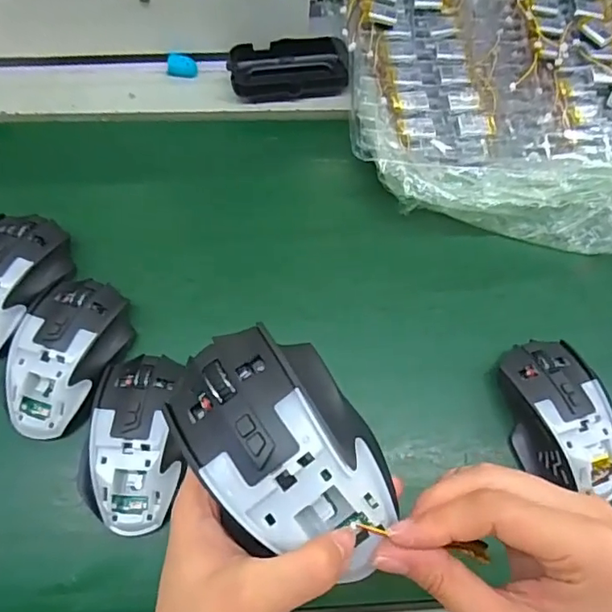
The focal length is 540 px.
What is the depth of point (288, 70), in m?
0.474
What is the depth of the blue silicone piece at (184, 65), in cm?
49.4
